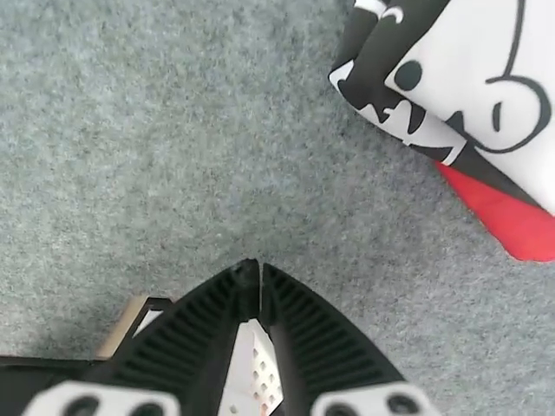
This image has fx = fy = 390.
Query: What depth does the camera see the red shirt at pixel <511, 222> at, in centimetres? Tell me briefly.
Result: Around 18.8 cm.
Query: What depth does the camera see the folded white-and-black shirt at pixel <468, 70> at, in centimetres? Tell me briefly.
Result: Around 13.4 cm.
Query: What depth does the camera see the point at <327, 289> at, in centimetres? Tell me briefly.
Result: Around 23.4 cm.
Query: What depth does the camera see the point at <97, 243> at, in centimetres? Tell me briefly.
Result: Around 22.5 cm.
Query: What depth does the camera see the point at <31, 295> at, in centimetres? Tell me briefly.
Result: Around 23.9 cm.
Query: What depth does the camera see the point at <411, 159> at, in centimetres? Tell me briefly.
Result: Around 20.3 cm.
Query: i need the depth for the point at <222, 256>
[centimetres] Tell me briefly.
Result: Maybe 22.7 cm.
